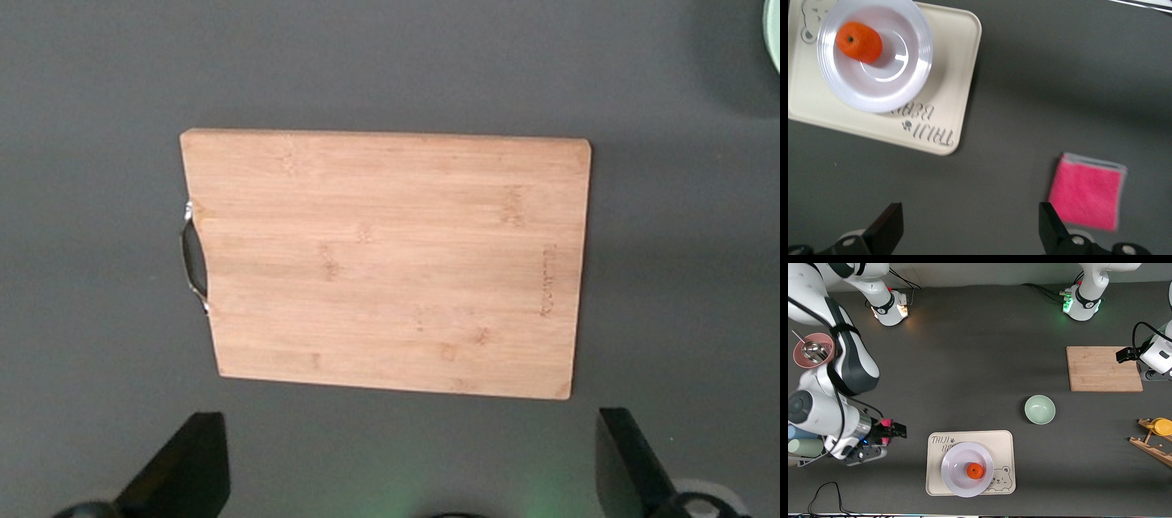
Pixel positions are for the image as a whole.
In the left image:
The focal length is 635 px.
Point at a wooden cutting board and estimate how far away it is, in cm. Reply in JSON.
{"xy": [394, 262], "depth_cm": 53.5}
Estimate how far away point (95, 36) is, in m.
0.504
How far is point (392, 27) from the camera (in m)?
0.478
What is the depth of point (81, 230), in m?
0.569
